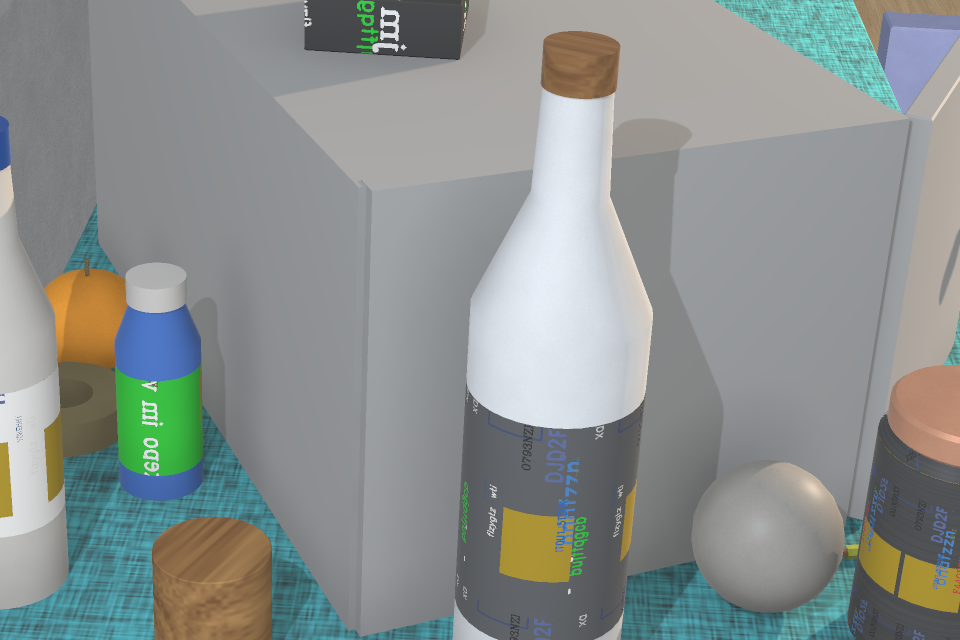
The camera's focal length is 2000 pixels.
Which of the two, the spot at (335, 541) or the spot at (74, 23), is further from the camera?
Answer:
The more distant is the spot at (74, 23).
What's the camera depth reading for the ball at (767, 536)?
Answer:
Roughly 92 cm.
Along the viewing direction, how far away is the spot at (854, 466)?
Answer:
Around 102 cm.
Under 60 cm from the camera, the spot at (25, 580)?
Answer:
No
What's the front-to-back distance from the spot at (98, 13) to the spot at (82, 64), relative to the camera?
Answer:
Depth difference is 119 cm.
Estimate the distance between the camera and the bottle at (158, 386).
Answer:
99 cm from the camera.
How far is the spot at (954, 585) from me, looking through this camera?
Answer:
Maybe 89 cm.
